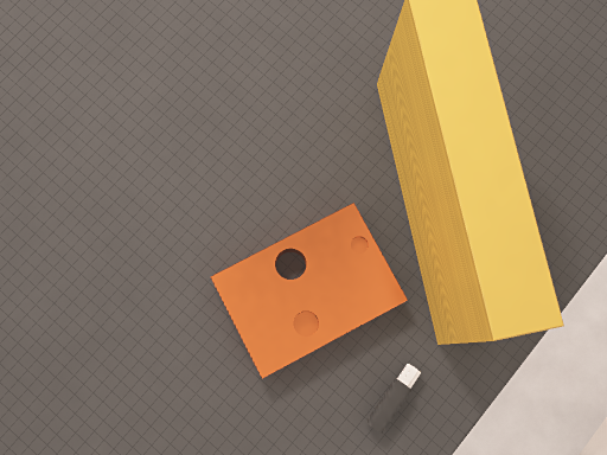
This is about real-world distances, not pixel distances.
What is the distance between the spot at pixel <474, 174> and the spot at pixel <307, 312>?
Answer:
186 mm
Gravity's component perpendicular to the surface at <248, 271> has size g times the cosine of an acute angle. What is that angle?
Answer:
0°
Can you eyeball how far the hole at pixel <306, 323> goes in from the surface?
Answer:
10 mm
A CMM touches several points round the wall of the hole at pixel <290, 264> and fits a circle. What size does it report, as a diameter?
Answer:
24 mm
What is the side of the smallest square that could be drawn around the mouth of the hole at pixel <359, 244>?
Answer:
14 mm
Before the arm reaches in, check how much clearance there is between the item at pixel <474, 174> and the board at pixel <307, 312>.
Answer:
19 mm
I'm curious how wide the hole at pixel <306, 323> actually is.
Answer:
19 mm
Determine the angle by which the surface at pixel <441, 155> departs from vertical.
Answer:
1°
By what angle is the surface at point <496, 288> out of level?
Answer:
0°
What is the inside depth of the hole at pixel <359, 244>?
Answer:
4 mm
